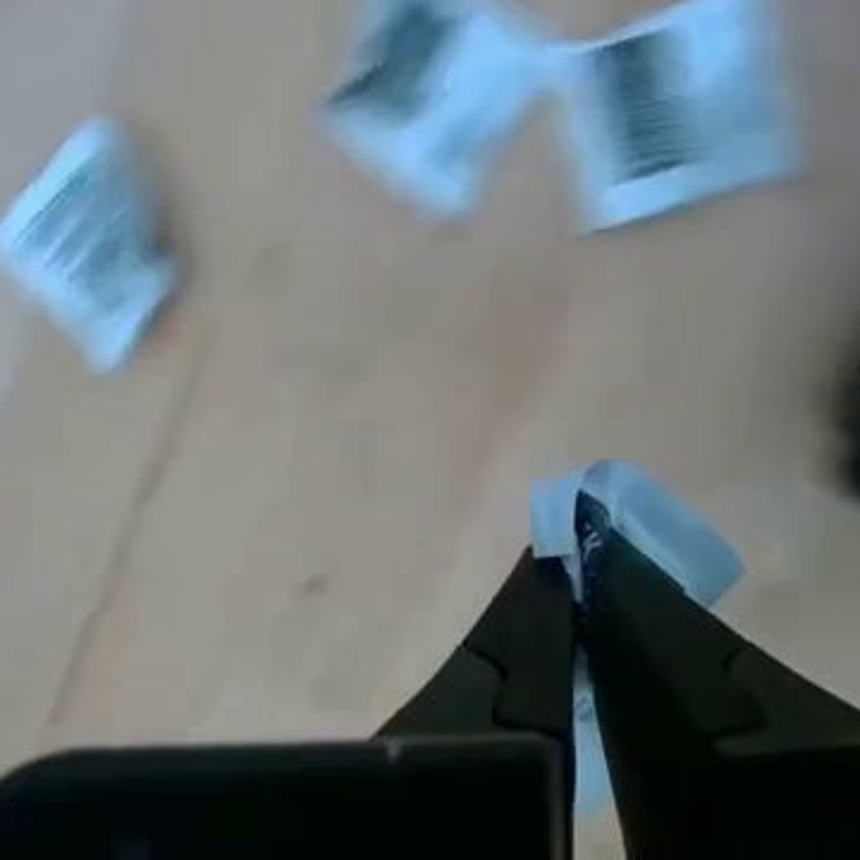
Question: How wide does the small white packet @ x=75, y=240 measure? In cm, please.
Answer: 5.1cm

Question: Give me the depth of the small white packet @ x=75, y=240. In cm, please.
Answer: 21.4cm

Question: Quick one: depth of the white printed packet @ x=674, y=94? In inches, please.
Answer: 8.0in

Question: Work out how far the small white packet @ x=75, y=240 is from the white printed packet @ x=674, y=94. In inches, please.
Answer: 6.6in

